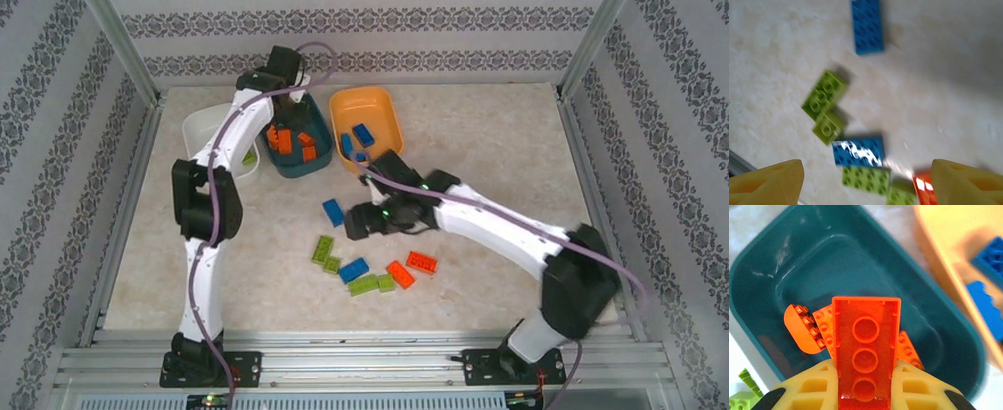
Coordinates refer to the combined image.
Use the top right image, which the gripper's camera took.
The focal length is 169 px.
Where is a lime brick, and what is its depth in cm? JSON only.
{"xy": [866, 180], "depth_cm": 21.4}
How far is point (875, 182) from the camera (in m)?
0.211
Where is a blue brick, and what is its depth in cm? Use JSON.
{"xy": [857, 153], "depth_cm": 20.7}
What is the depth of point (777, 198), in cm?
6.8
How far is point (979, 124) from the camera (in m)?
0.179
